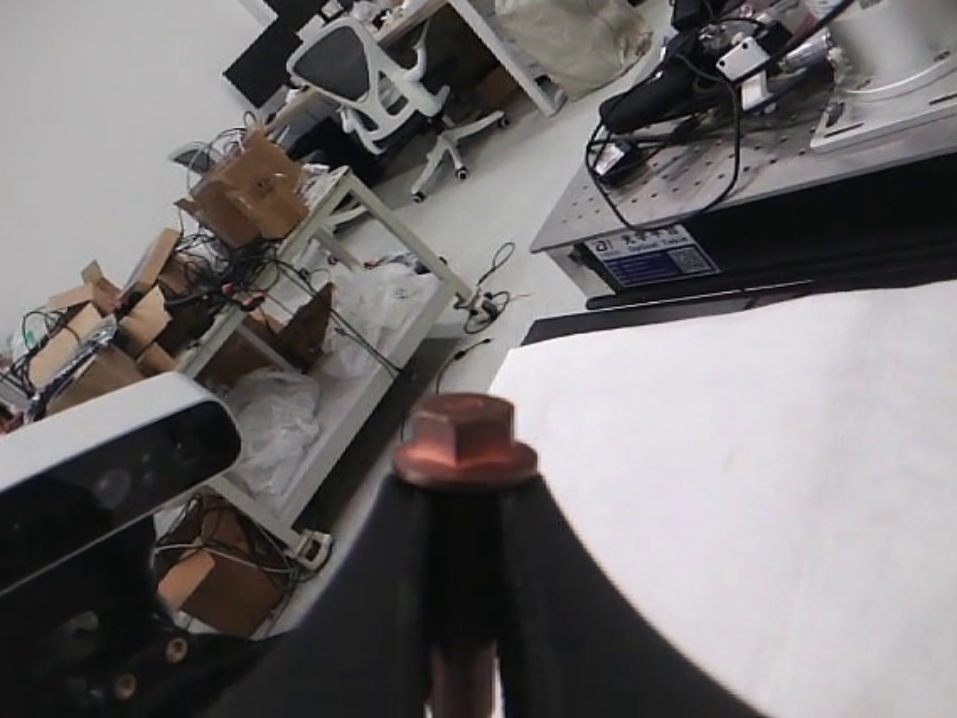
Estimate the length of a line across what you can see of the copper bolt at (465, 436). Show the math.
True size ~ 1.3 cm
Edges: (465, 395), (465, 487)
Size in the image = 487 - 395 = 92 px
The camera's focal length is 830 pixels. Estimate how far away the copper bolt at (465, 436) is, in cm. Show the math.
Depth = focal length * true size / size in the image = 830 * 1.3 / 92 = 11.7 cm
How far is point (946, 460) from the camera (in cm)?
43.4
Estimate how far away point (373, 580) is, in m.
0.087
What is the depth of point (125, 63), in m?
3.960
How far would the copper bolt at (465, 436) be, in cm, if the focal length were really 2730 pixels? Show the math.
Depth = focal length * true size / size in the image = 2730 * 1.3 / 92 = 38.6 cm
